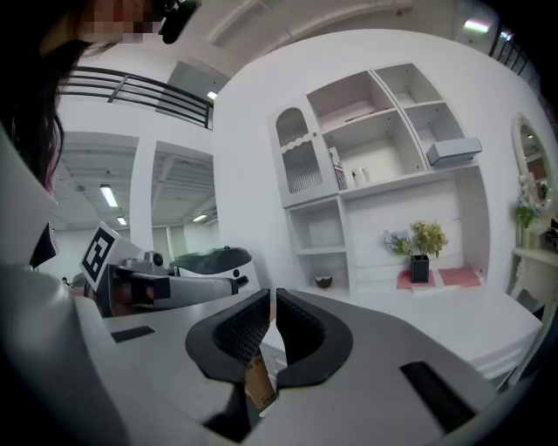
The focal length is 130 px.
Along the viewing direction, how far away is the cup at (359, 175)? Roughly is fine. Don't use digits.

Five hundred thirty-three millimetres

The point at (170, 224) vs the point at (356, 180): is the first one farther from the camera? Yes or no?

Yes

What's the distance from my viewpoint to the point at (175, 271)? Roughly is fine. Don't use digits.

Seven hundred forty-three millimetres

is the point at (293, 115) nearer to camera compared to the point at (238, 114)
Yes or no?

Yes

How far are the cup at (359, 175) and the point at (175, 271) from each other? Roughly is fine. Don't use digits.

One thousand two hundred thirty-one millimetres

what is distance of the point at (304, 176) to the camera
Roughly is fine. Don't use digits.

Six hundred thirty-four millimetres

